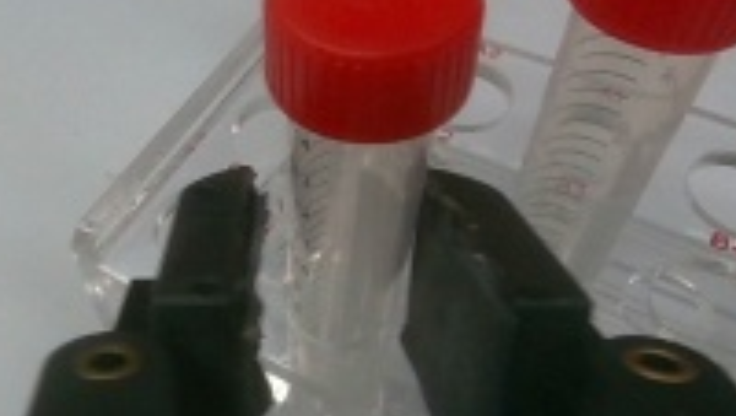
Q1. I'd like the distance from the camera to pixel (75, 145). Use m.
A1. 0.227 metres

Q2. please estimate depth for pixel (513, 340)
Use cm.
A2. 7.4 centimetres

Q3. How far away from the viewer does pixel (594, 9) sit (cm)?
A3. 8.7 centimetres

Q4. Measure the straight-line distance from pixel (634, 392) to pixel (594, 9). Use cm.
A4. 4.0 centimetres

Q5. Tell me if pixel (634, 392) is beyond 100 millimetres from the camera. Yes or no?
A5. no

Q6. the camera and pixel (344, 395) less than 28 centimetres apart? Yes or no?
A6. yes

